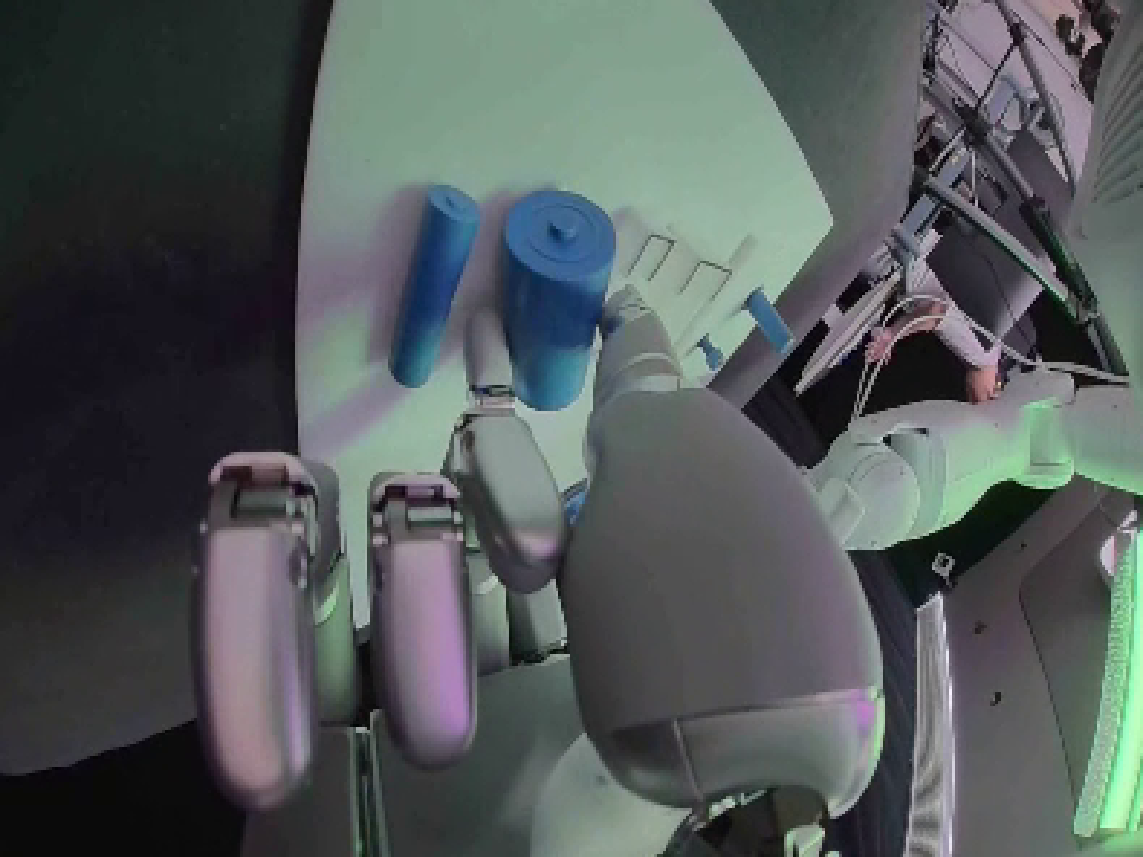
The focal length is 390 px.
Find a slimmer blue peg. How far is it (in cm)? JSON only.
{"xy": [429, 282], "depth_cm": 9.5}
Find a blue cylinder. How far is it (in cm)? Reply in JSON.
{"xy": [557, 299], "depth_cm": 10.4}
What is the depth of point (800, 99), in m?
0.147
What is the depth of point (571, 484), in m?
0.353
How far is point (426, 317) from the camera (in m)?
0.102
